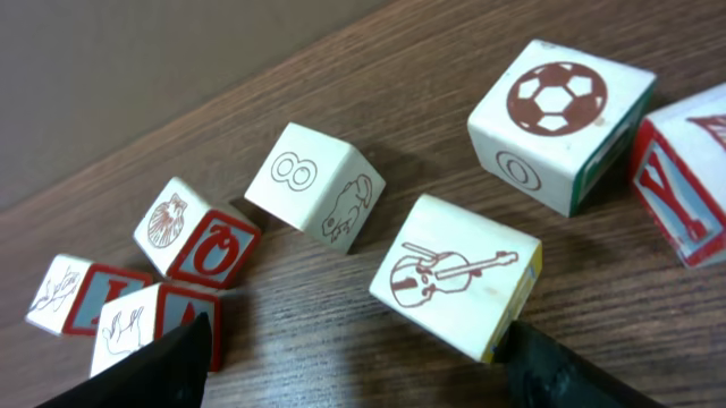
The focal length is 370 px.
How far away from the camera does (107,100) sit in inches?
8.15

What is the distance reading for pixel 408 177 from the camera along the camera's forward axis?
0.447ft

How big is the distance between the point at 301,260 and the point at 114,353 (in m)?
0.071

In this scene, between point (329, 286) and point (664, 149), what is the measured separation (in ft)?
0.337

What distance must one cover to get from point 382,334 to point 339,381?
0.068ft

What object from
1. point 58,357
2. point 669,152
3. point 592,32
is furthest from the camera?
point 58,357

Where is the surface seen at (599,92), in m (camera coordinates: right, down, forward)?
(0.057, -0.026, 0.087)

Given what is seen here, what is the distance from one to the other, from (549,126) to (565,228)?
0.034m

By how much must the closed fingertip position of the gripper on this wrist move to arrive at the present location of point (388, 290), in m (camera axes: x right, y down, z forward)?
(0.007, -0.013, -0.003)

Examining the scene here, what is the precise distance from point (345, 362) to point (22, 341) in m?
0.203

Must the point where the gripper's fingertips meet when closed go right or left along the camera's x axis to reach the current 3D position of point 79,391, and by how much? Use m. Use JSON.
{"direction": "left", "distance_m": 0.045}

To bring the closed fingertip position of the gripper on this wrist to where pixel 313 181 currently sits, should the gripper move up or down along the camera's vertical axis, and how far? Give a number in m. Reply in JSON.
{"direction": "up", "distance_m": 0.042}

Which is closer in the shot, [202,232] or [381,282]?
[381,282]

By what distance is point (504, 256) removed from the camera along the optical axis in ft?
0.271

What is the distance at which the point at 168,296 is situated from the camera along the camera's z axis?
0.130 metres

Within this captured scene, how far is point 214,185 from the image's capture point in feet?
0.598

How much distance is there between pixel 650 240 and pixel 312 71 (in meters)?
0.153

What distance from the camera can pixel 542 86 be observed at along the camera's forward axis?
0.307 ft

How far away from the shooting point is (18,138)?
8.80 inches

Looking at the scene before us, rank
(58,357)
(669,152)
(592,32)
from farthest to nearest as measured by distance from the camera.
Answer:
(58,357), (592,32), (669,152)

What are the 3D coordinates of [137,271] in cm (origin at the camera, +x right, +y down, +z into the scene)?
(-10.4, 3.2, 17.1)

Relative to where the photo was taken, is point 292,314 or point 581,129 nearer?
point 581,129

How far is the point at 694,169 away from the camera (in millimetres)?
72

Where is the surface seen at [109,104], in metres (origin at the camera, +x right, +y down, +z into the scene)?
(-0.144, -0.057, 0.211)

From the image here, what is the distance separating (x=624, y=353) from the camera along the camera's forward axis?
90 millimetres

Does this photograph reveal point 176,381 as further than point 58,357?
No

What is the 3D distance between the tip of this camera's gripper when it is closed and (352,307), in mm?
32
